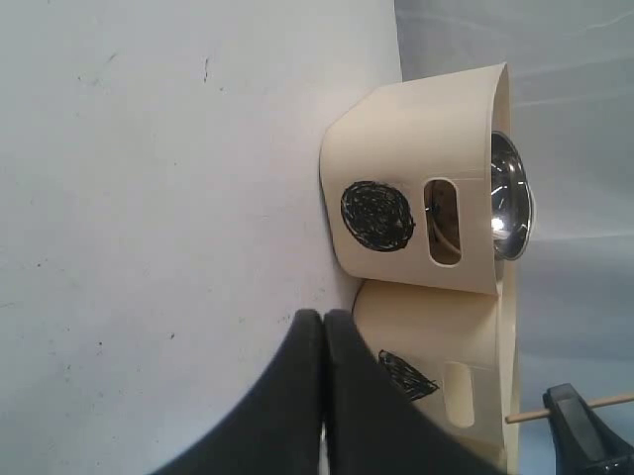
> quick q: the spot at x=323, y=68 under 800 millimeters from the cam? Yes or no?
Yes
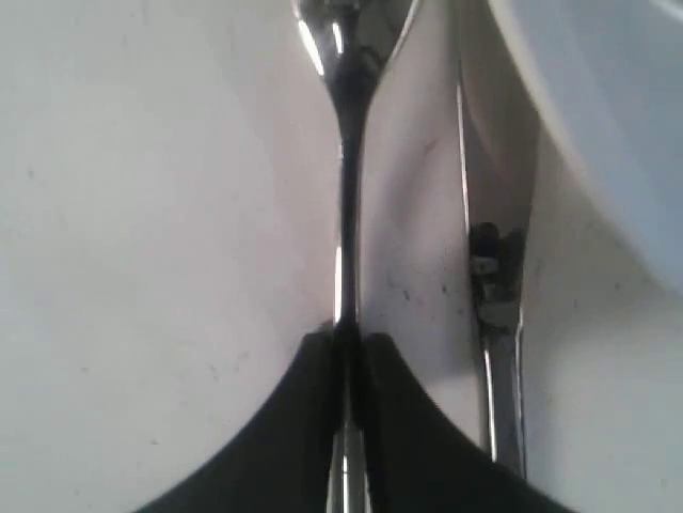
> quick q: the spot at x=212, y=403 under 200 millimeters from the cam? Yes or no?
Yes
